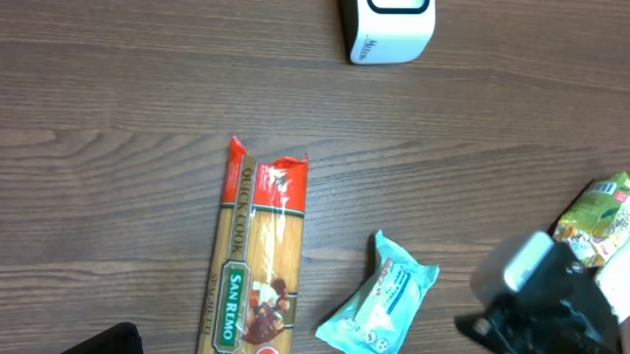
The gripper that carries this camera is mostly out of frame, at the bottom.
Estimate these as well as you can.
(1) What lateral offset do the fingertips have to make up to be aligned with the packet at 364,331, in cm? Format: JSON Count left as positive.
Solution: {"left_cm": -2.7}
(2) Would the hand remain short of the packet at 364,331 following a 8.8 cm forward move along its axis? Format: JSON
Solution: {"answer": true}
